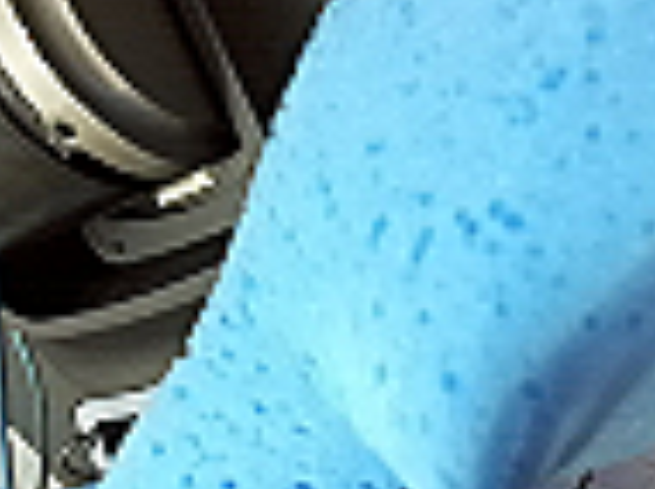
[request] Okay, the spot at <31, 3> versus the spot at <189, 30>: which one's closer to the camera?
a. the spot at <189, 30> b. the spot at <31, 3>
[reply] b
[request] Okay, the spot at <79, 92> versus the spot at <86, 320>: which one's closer to the camera?
a. the spot at <86, 320> b. the spot at <79, 92>
[reply] b
[request] Okay, the spot at <272, 58> versus the spot at <175, 230>: which one's closer to the camera?
a. the spot at <272, 58> b. the spot at <175, 230>
[reply] a
[request] Is the spot at <141, 182> less than 4.2 in out from the lens?
a. No b. Yes
[reply] a
